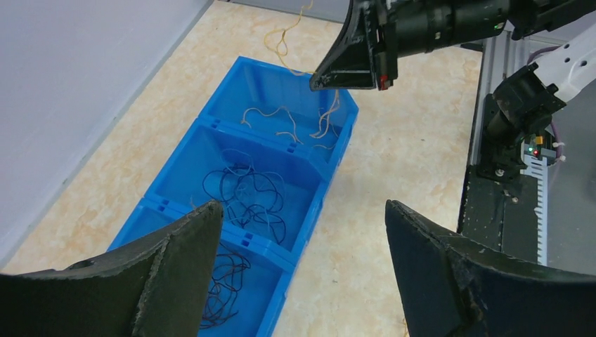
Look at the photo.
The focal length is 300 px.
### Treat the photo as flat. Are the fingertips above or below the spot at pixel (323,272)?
Above.

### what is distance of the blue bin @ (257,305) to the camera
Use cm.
46.2 cm.

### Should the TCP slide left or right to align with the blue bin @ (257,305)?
Left.

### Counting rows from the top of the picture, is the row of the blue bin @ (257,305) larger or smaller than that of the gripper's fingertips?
Larger.

